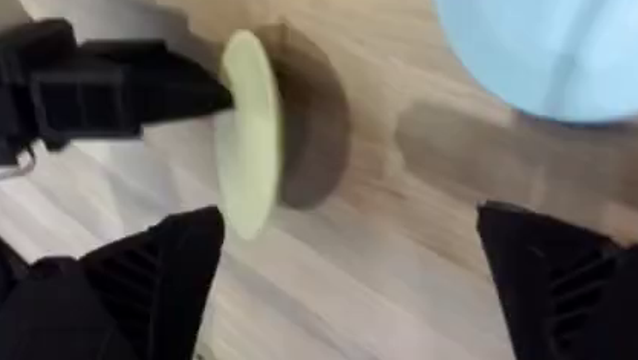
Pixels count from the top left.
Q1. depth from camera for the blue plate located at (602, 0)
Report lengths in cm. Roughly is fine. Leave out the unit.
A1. 20

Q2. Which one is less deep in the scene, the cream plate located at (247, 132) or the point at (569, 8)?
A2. point at (569, 8)

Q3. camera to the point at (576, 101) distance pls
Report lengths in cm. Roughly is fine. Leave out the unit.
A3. 21

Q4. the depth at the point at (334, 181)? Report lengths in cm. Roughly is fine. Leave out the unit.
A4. 32

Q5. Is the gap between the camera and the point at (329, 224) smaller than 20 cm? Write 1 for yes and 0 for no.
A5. 0

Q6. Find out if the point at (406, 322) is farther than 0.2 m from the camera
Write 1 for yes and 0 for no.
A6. 1

